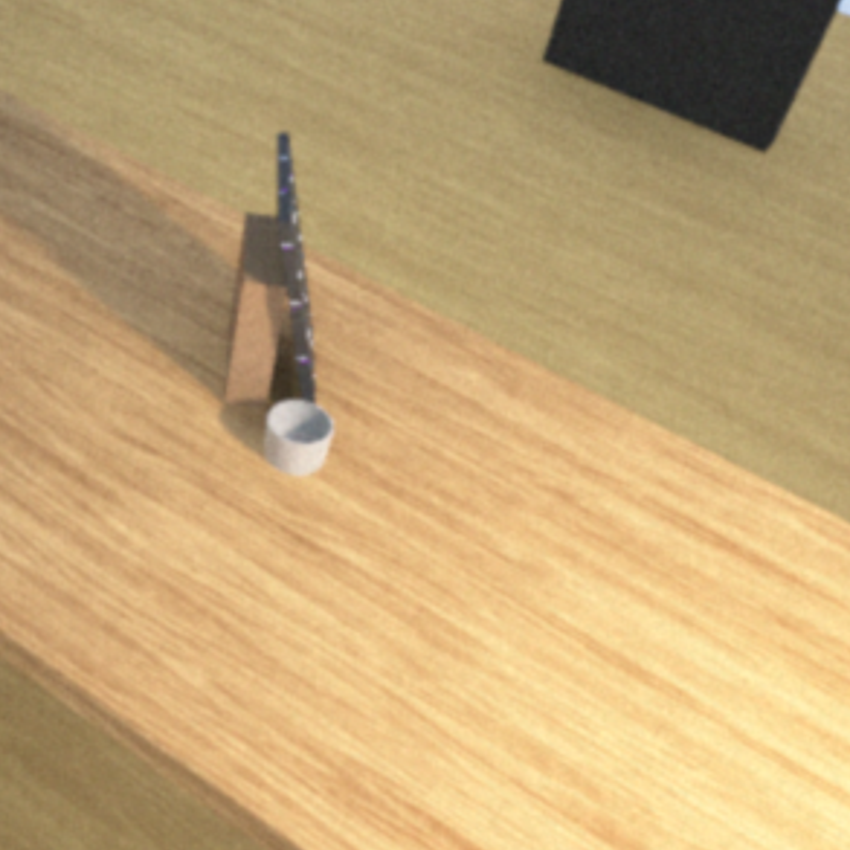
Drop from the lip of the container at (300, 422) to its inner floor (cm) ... 3.0
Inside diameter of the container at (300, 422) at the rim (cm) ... 5.0
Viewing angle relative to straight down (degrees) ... 51
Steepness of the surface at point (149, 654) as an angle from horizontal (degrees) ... 0
